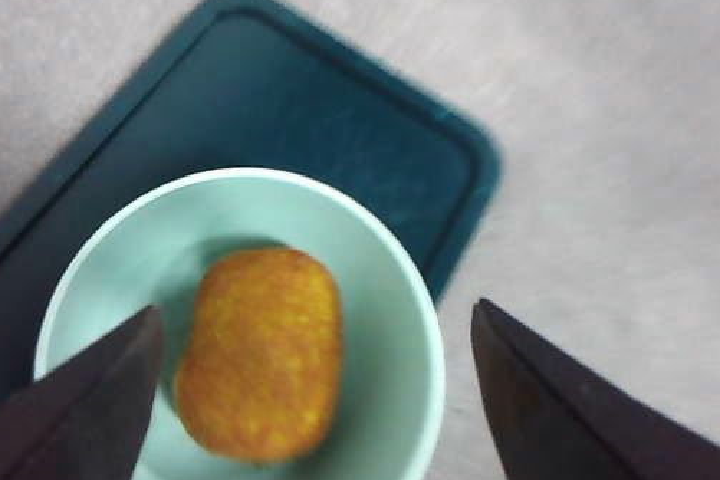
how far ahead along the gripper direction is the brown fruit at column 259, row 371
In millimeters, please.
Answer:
Approx. 64 mm.
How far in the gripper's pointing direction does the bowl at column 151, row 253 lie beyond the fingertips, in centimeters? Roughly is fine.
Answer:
Approx. 10 cm.
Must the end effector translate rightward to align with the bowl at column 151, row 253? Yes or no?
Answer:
No.
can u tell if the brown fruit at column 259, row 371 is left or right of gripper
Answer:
Left.
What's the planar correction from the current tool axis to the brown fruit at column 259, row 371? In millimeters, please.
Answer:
Left 20 mm; down 62 mm.
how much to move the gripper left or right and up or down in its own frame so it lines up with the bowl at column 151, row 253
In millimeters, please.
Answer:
Left 61 mm; down 41 mm.
